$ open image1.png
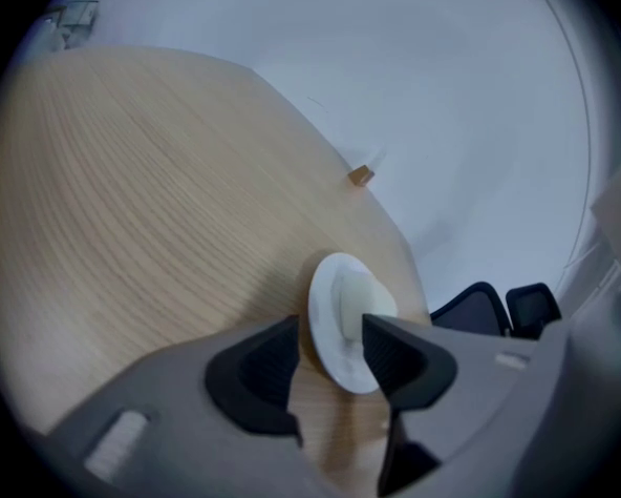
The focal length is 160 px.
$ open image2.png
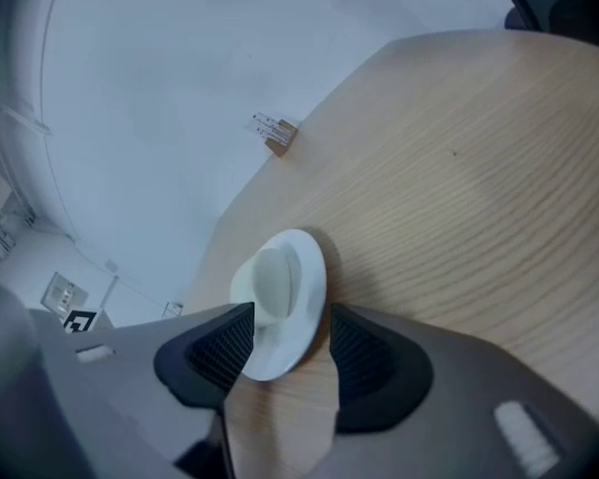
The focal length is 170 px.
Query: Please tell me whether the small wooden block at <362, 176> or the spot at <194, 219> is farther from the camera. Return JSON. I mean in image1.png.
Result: {"value": "small wooden block at <362, 176>"}
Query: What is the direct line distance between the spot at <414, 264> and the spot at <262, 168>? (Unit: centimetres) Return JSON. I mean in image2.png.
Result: {"value_cm": 50.7}
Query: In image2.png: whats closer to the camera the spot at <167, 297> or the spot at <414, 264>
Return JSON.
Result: {"value": "spot at <414, 264>"}
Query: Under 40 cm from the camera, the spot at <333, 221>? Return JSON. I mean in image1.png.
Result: {"value": true}
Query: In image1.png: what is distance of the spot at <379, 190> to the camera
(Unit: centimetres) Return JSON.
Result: {"value_cm": 49.7}
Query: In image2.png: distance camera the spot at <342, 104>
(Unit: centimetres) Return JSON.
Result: {"value_cm": 25.3}
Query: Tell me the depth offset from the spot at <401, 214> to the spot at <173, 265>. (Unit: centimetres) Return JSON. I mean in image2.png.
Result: {"value_cm": 109.6}
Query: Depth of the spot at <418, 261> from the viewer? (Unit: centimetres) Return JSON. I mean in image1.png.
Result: {"value_cm": 62.9}
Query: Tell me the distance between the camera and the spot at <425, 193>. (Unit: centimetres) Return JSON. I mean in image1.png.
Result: {"value_cm": 45.8}
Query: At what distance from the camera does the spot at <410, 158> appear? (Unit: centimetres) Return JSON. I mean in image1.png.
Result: {"value_cm": 40.5}
